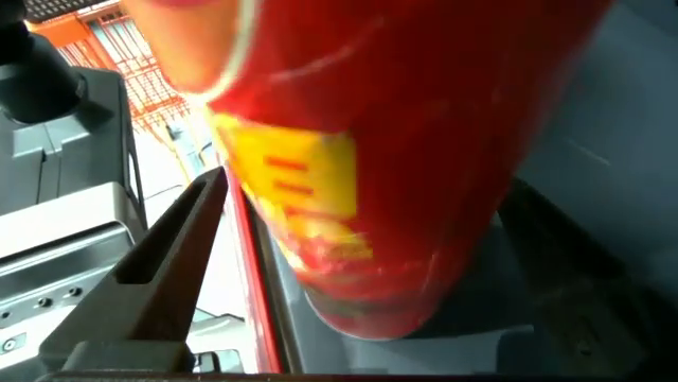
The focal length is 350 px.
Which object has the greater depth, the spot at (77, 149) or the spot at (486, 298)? the spot at (77, 149)
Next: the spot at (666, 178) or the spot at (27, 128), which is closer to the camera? the spot at (666, 178)
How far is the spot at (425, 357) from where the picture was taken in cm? 15.9 centimeters
